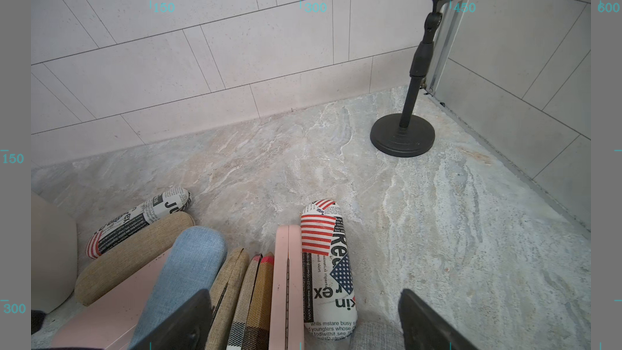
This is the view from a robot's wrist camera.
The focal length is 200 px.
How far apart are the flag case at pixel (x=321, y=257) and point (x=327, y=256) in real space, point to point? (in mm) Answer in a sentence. In the real scene, the flag case at pixel (x=321, y=257) and point (x=327, y=256) are separated by 7 mm, point to point.
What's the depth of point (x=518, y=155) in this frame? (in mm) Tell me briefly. The picture puts point (x=518, y=155) at a depth of 359 mm.
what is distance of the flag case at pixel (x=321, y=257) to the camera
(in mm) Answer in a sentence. The flag case at pixel (x=321, y=257) has a depth from the camera of 237 mm.
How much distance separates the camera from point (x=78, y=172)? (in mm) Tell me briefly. Point (x=78, y=172) appears at a camera distance of 497 mm.
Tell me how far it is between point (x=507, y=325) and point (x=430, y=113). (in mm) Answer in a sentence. The actual distance between point (x=507, y=325) and point (x=430, y=113) is close to 363 mm.
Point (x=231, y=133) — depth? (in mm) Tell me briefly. The camera is separated from point (x=231, y=133) by 494 mm.
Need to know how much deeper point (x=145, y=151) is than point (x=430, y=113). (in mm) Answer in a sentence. The additional distance from the camera to point (x=145, y=151), beyond point (x=430, y=113), is 83 mm.
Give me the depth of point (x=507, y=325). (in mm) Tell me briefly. Along the camera's viewing axis, point (x=507, y=325) is 203 mm out.
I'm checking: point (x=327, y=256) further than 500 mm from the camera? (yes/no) No
